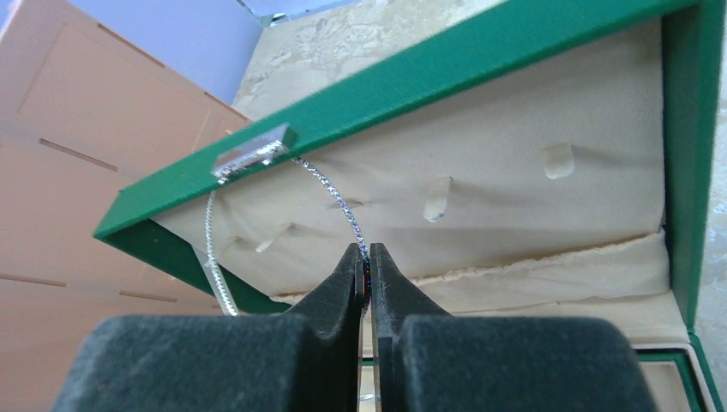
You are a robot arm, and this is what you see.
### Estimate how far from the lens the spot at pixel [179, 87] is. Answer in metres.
Depth: 0.272 m.

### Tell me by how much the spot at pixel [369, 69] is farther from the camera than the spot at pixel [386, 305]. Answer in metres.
by 0.026 m

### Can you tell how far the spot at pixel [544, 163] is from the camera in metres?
Approximately 0.115 m.

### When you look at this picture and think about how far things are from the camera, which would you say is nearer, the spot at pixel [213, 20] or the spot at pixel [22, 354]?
The spot at pixel [22, 354] is in front.

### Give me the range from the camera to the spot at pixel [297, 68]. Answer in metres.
Depth: 0.531 m.

